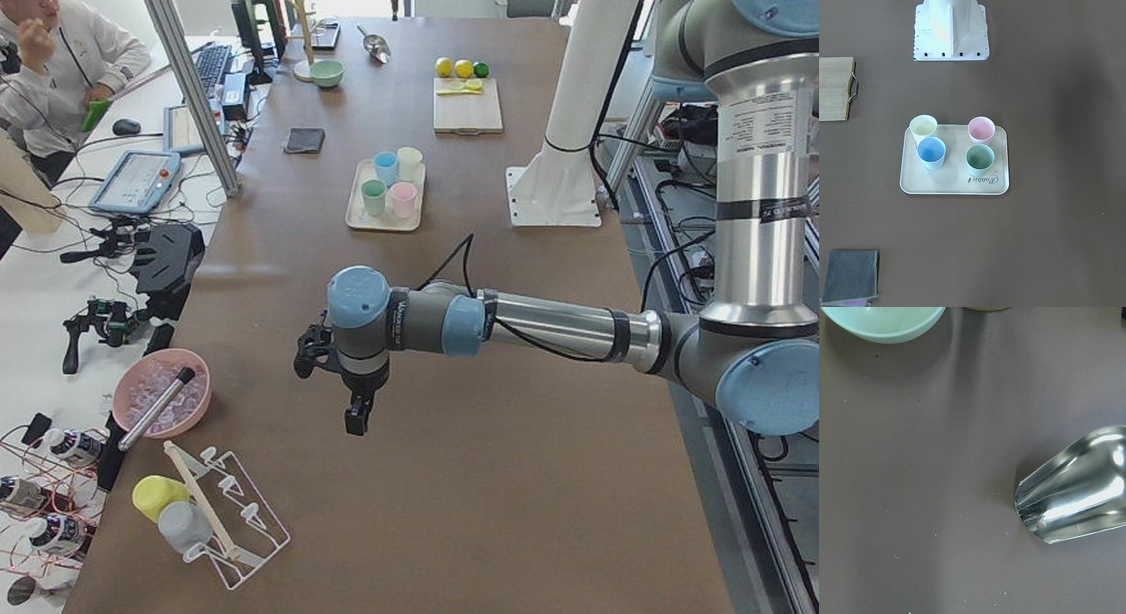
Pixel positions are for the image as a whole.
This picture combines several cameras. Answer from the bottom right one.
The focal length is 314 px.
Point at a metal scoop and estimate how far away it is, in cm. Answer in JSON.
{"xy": [1092, 484], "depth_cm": 31.3}
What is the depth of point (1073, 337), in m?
0.344
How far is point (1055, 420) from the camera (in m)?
0.340
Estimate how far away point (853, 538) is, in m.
0.329
